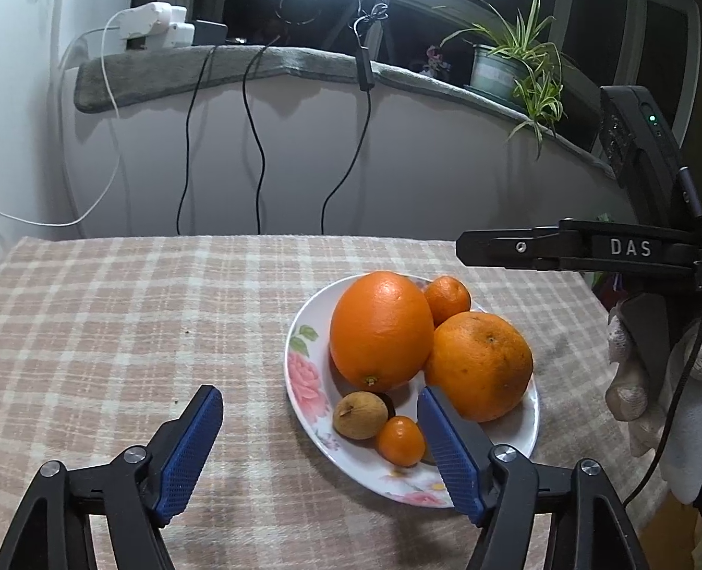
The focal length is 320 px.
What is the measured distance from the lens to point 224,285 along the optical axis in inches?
9.97

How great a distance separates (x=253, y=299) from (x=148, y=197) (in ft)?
1.03

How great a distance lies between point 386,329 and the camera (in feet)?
0.56

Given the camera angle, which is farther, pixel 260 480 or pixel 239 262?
pixel 239 262

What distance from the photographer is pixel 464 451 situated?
0.08 m

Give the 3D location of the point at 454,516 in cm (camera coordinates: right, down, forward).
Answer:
(6.5, 13.4, 14.7)

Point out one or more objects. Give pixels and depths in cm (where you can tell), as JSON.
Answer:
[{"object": "flowered white plate", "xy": [305, 375], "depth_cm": 17.6}, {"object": "brown longan", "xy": [359, 415], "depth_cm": 14.9}, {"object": "potted plant", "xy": [508, 68], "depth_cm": 44.2}, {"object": "power strip", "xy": [154, 23]}, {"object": "checked tablecloth", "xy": [144, 313], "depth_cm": 21.0}, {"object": "kumquat", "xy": [399, 441], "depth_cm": 14.9}]

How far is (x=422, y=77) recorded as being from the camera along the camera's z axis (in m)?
0.40

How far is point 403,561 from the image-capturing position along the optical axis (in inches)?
4.81

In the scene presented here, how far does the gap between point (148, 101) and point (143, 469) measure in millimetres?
456

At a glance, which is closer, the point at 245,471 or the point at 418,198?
the point at 245,471

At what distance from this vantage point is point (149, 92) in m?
0.31

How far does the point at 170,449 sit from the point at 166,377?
131mm

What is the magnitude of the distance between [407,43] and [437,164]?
803 mm

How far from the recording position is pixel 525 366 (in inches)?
6.79

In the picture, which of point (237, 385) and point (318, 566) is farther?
point (237, 385)

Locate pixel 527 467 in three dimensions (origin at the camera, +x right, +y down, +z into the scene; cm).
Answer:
(4.8, 4.6, 6.5)

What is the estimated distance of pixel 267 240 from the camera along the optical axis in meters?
0.31
